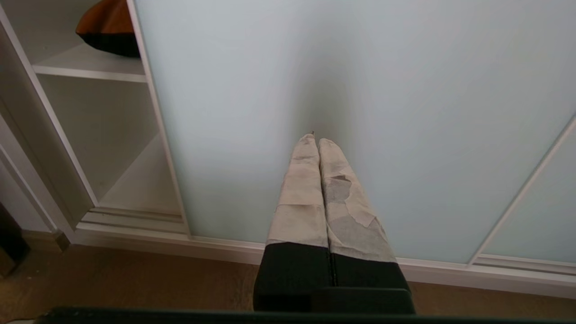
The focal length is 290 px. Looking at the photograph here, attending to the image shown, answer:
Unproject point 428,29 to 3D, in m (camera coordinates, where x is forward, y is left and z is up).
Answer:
(0.467, -0.228, 0.218)

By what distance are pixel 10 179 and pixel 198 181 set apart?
1.648 ft

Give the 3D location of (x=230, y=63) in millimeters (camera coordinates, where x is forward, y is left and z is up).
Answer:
(534, 108, 185)

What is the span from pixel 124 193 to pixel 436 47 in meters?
1.019

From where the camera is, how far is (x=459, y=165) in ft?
2.061

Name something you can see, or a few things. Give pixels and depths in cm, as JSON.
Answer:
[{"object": "wood floor", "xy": [135, 279], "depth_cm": 84.0}]

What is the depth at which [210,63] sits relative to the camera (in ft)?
1.766

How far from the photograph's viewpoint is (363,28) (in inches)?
18.68

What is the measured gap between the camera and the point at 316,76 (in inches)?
20.97

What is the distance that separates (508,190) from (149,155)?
1189 mm

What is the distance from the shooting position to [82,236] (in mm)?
908

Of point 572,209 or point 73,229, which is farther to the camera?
point 73,229

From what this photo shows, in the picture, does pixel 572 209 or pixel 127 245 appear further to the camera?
pixel 127 245

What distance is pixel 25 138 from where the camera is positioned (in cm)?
71.2

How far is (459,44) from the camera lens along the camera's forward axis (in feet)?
1.563

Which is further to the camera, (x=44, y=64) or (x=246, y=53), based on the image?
(x=44, y=64)

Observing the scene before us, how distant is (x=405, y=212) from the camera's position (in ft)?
2.395
